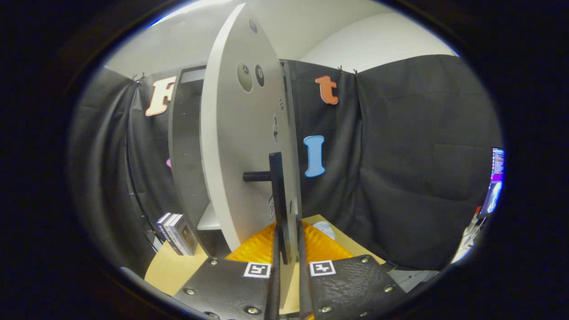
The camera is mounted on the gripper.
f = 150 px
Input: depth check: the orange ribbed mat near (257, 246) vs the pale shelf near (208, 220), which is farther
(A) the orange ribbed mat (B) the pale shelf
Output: B
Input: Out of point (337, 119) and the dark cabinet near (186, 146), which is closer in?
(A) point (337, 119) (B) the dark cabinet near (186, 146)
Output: B
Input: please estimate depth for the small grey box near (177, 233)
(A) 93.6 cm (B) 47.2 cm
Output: B
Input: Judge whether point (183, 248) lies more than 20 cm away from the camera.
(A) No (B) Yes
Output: B
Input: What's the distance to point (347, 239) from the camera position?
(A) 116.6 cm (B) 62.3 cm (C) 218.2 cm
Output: B
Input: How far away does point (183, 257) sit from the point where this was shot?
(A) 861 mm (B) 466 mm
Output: B
